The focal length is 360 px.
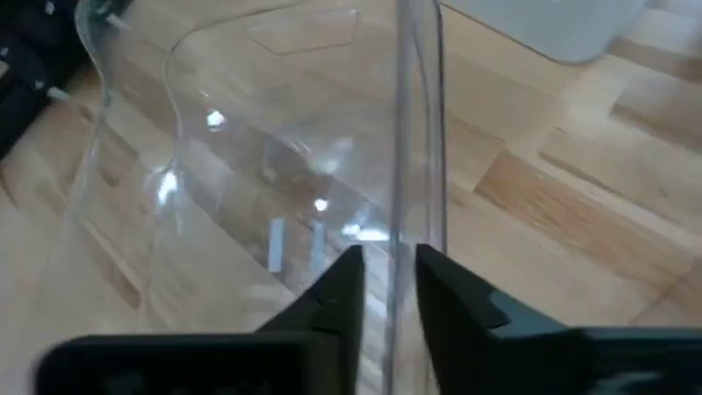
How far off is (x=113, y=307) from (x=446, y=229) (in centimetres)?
29.1

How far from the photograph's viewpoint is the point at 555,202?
226mm

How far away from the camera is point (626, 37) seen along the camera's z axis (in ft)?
0.796

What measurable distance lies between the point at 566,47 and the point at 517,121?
0.066 meters

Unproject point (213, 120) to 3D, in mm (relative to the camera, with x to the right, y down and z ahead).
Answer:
(-138, -75, 335)

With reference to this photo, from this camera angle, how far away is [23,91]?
0.409 m

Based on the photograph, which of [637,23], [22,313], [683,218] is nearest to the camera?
[683,218]

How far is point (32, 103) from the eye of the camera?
1.346 feet

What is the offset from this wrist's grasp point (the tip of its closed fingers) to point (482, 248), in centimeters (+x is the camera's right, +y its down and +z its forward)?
(7.0, 1.3, 12.3)

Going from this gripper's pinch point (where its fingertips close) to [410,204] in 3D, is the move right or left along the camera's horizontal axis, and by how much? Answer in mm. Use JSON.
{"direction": "right", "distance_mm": 26}

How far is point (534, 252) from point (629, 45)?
6.24 inches

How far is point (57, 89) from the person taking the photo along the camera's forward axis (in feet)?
1.346

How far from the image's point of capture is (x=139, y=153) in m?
0.352

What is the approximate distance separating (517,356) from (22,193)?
52.0 cm

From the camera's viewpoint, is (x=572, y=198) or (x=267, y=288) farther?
(x=267, y=288)

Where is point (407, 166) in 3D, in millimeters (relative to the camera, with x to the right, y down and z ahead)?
(36, -25, 263)

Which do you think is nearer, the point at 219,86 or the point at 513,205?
the point at 513,205

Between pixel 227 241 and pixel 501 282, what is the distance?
210 millimetres

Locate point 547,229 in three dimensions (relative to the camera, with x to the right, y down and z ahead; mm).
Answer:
(119, 19, 223)

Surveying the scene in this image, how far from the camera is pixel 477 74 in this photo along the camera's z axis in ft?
0.878

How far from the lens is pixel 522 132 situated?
0.805ft

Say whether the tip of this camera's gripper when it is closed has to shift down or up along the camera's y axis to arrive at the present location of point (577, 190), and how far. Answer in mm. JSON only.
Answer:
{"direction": "up", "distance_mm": 25}

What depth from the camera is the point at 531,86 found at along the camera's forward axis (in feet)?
0.829

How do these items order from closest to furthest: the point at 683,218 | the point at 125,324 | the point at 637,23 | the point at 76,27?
the point at 683,218 < the point at 637,23 < the point at 125,324 < the point at 76,27

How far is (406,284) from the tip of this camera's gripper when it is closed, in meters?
0.137

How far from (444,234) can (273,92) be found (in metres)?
0.198

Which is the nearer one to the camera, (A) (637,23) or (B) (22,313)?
(A) (637,23)
